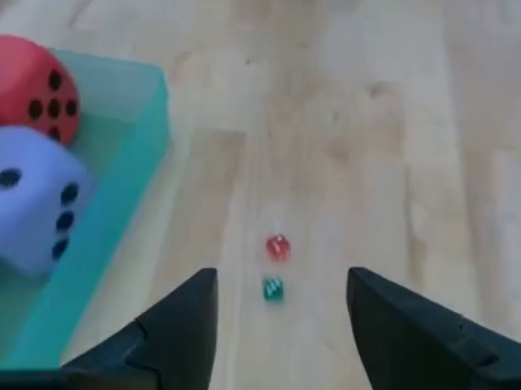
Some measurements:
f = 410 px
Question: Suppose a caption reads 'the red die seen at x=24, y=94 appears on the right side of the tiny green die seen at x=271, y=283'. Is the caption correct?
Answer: no

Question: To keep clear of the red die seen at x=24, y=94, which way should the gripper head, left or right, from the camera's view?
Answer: right

